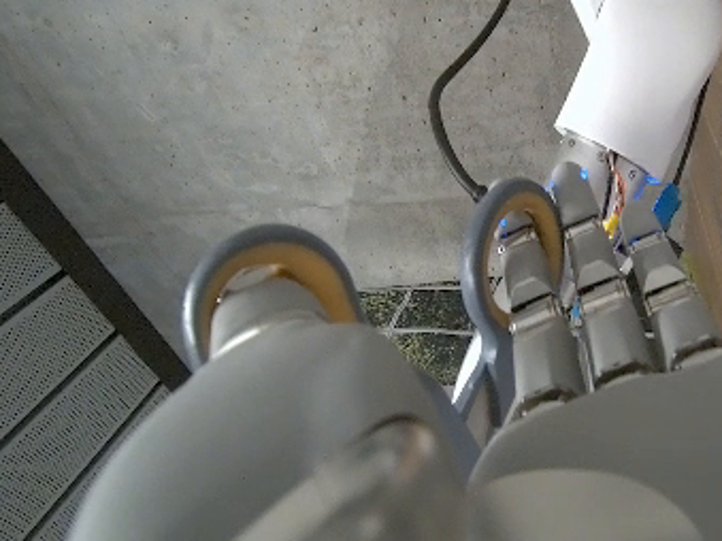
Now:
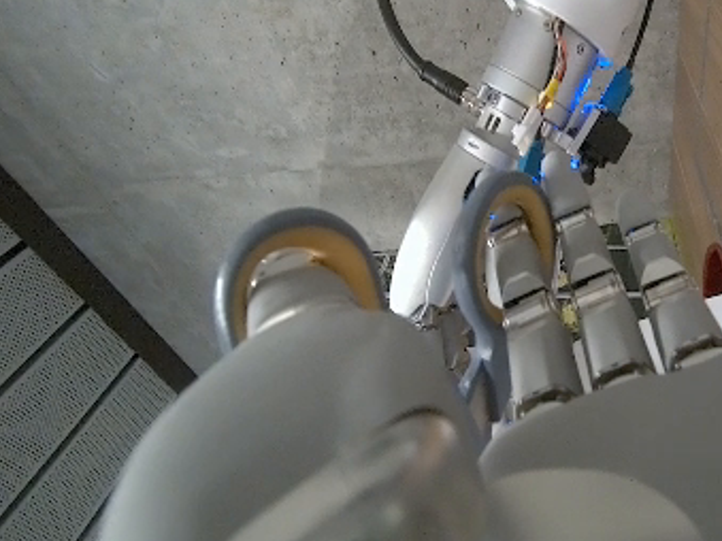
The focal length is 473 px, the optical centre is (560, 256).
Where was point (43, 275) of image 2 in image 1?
[79, 303]
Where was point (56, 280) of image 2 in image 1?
[90, 307]
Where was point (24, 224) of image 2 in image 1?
[65, 254]
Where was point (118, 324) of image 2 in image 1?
[144, 352]
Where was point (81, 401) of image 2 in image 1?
[106, 426]
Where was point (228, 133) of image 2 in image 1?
[263, 170]
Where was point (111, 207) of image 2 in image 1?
[148, 238]
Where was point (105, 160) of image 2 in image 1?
[145, 194]
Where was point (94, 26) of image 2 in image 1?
[146, 71]
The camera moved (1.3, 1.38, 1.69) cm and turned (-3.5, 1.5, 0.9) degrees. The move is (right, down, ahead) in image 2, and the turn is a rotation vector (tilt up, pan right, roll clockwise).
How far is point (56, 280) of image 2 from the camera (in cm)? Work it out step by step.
Match in image 1: (90, 307)
Lens distortion: small
With the camera's turn undone = (90, 307) rotated by (3.5, -1.5, -0.9) degrees = (68, 287)
Disparity in x = 68 - 56 = 12 px
Pixels from centre = 68 - 560 = -492 px
Depth = (focal length × move right - pixels from centre × move ahead) / disparity = (473 × 1.3 - (-492) × 1.69) / 12 = (614.9 - (-831.48)) / 12 = 1446.38 / 12 = 120.5 cm
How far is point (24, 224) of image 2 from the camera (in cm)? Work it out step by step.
Match in image 1: (65, 254)
Lens distortion: small
With the camera's turn undone = (65, 254) rotated by (3.5, -1.5, -0.9) degrees = (37, 233)
Disparity in x = 37 - 24 = 13 px
Pixels from centre = 37 - 560 = -523 px
Depth = (focal length × move right - pixels from centre × move ahead) / disparity = (473 × 1.3 - (-523) × 1.69) / 13 = (614.9 - (-883.87)) / 13 = 1498.77 / 13 = 115.3 cm
